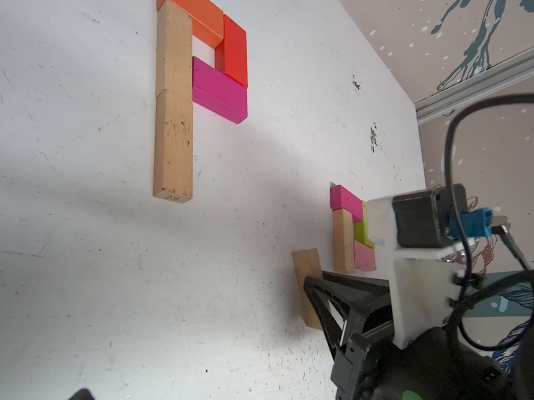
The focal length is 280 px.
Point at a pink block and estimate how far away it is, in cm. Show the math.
Pixel: (219, 92)
Edge pixels: (193, 78), (247, 110)
Size in the image = √((247 − 193)² + (110 − 78)²) = 63 px
Actual size ≈ 5.6 cm
Distance from the camera = focal length × actual size / size in the image = 280 × 5.6 / 63 = 24.9 cm
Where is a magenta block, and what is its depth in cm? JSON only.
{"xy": [364, 253], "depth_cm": 37.8}
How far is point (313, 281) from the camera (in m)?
0.26
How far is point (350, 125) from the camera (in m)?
0.45
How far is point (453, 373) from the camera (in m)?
0.17
